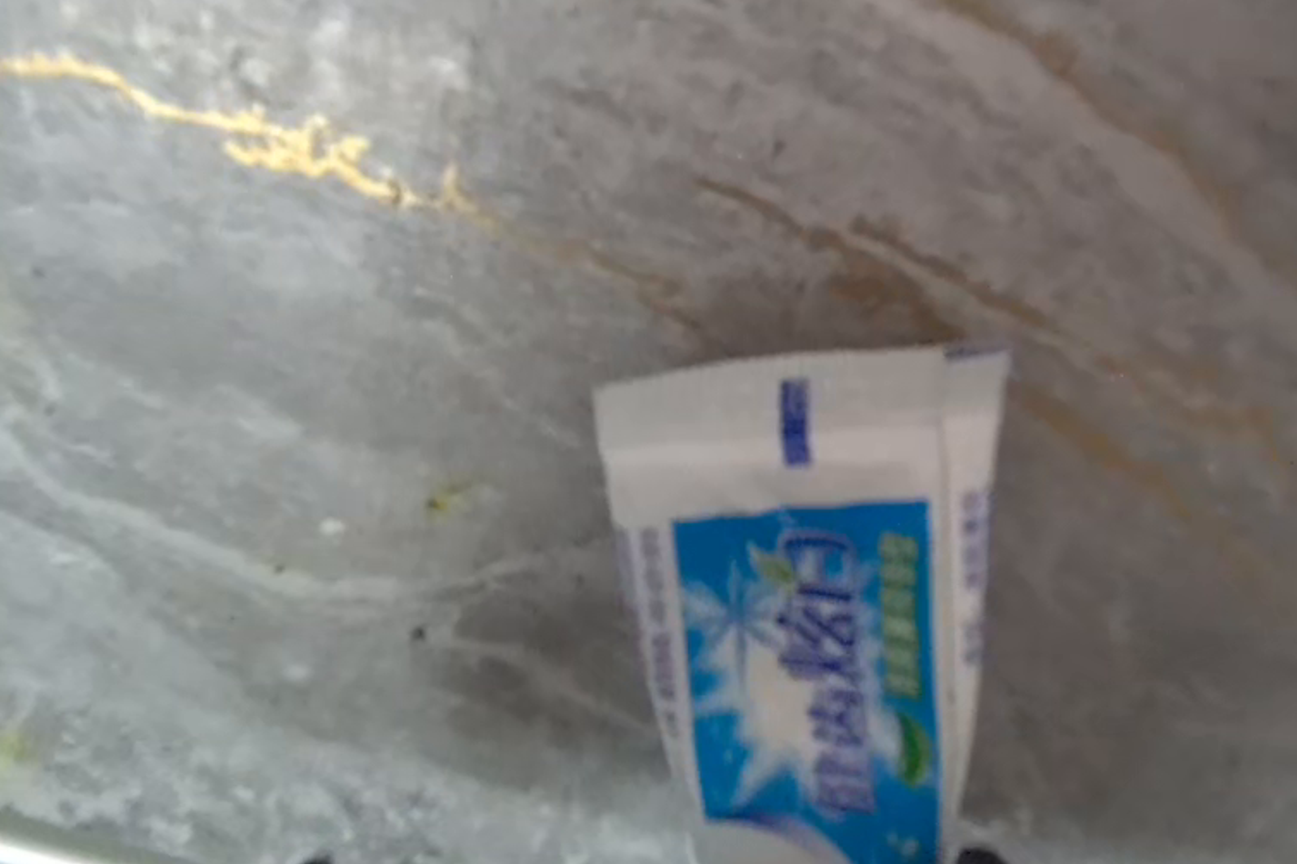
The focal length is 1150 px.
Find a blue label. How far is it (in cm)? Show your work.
Location: (797, 587)
Edge pixels: (696, 754), (938, 733)
Size in pixels = √((938 - 696)² + (754 - 733)²) = 243 px
Actual size ≈ 1.7 cm
Depth = focal length · actual size / size in pixels = 1150 · 1.7 / 243 = 8.0 cm
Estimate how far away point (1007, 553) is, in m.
0.096
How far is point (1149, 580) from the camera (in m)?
0.095
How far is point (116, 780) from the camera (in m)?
0.118
